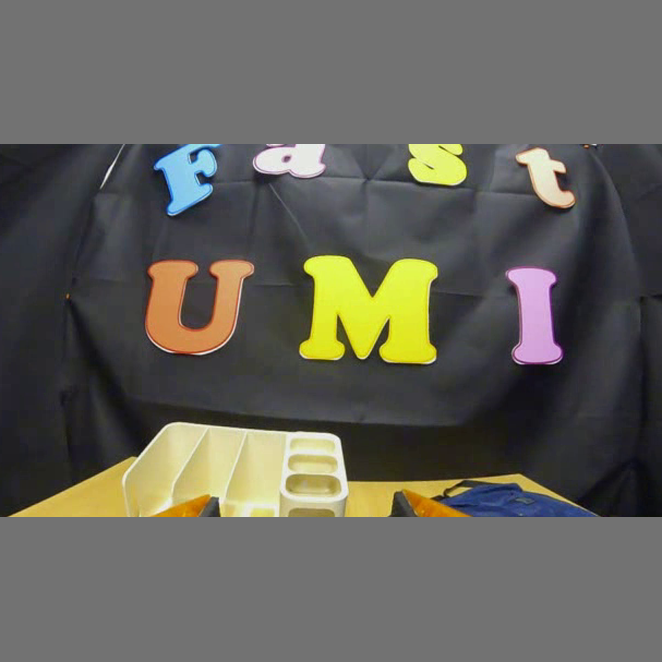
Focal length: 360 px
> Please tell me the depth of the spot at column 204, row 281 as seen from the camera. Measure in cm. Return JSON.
{"result_cm": 86.3}
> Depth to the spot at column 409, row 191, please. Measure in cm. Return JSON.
{"result_cm": 91.9}
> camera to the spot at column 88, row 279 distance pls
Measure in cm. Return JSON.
{"result_cm": 84.6}
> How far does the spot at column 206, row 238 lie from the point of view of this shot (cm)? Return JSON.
{"result_cm": 88.8}
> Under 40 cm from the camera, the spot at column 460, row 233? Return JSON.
{"result": false}
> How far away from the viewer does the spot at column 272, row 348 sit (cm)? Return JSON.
{"result_cm": 83.5}
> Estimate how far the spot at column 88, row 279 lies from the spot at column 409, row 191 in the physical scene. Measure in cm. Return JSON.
{"result_cm": 98.2}
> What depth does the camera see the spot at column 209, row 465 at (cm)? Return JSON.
{"result_cm": 58.8}
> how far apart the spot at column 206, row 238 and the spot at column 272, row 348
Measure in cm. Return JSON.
{"result_cm": 39.8}
